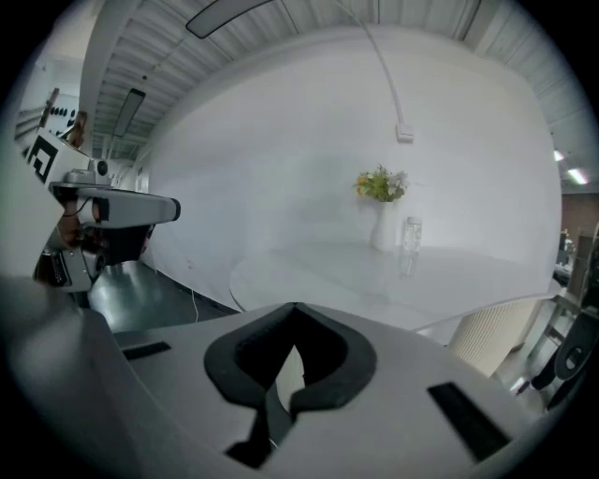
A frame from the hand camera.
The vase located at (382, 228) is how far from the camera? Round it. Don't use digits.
Twenty-two inches.
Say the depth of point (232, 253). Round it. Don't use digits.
Thirty-nine inches.
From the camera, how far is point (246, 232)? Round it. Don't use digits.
Thirty-six inches.
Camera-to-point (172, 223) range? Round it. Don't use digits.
Fifty inches.
